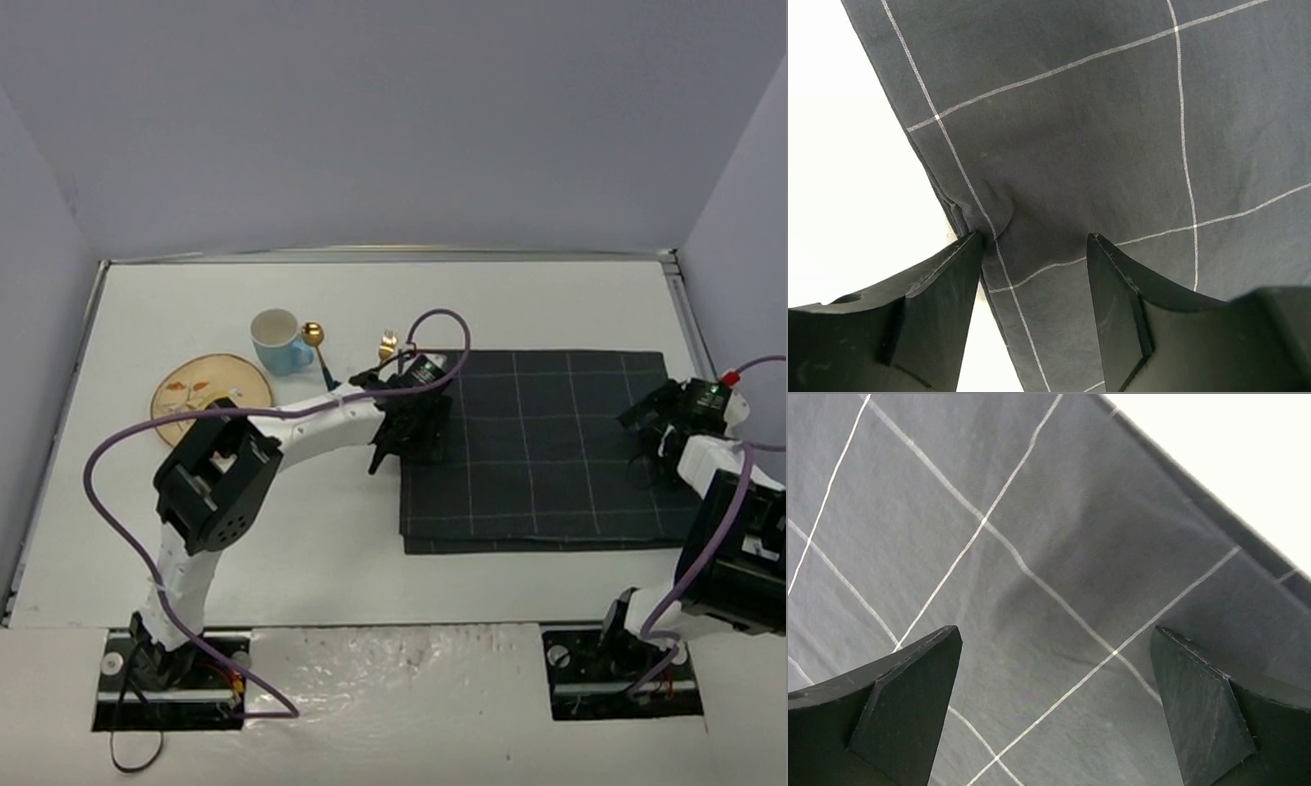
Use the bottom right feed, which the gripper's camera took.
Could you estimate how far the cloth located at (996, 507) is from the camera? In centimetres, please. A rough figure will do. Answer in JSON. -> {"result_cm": 16}
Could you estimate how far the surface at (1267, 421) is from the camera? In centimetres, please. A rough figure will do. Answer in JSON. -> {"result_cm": 12}
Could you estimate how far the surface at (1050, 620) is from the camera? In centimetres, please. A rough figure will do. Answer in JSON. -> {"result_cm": 16}
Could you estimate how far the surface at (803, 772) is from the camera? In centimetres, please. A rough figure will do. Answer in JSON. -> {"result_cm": 6}
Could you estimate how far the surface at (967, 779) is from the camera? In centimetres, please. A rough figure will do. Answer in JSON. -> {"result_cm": 21}
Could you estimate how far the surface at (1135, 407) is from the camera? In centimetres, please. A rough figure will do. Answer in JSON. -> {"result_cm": 13}
